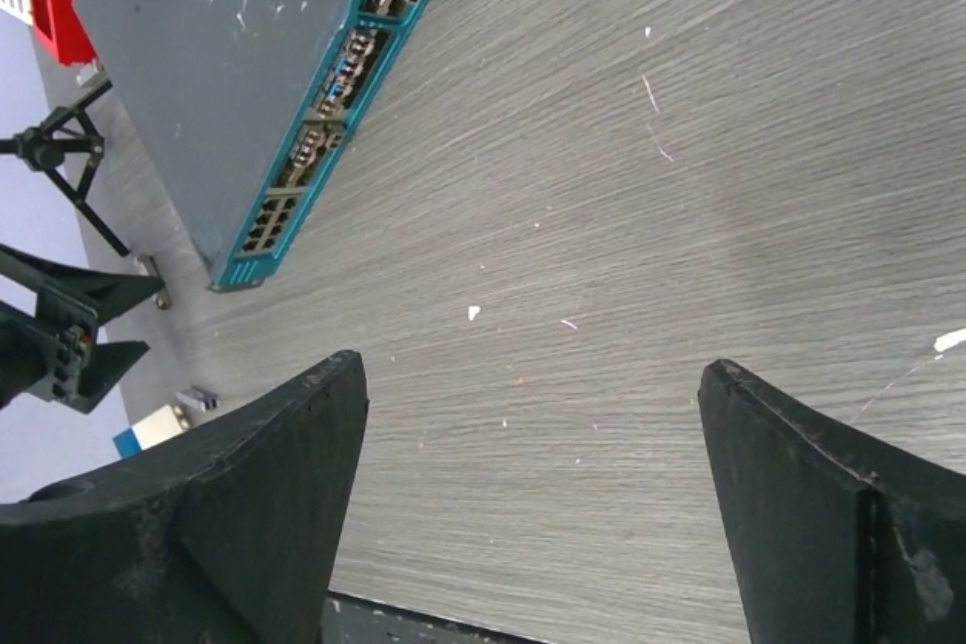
Is the gripper going to be short of the port near <364, 43> even after moving 10cm in the direction it points?
Answer: yes
What left-right shift would put the TCP in line with the port near <364, 43> (cm)? Roughly is fine. Use signs: + is right.
Answer: -9
